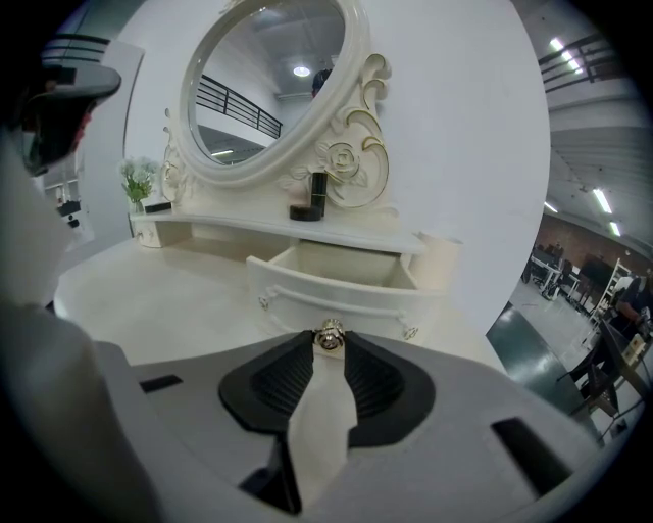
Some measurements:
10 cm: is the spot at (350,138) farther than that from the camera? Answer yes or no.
yes
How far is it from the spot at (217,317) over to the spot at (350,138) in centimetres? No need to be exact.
About 35 cm.
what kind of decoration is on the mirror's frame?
It has carved scrolls and a rose with gold-coloured edging.
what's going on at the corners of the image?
dark fisheye vignetting
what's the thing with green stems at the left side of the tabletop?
It's a small vase of white flowers.
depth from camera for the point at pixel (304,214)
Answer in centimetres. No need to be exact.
It's about 22 cm away.
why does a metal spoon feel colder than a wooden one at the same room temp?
Metal conducts heat away from your hand faster than wood does.
